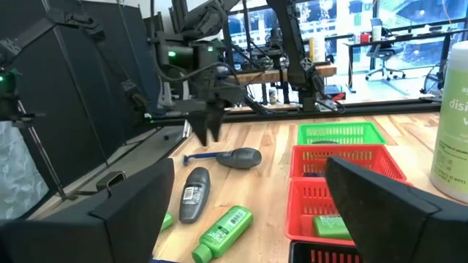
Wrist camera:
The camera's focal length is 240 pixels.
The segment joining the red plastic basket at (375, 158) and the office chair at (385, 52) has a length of 449.1 cm.
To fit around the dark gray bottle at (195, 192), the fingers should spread 4.3 cm.
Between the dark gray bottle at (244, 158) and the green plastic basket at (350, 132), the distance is 24.1 cm.
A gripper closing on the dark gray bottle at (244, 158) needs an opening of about 4.1 cm.
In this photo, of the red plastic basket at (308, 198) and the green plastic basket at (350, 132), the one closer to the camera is the red plastic basket.
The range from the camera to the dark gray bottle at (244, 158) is 49.0 cm.
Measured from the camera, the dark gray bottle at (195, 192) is 39.9 cm away.
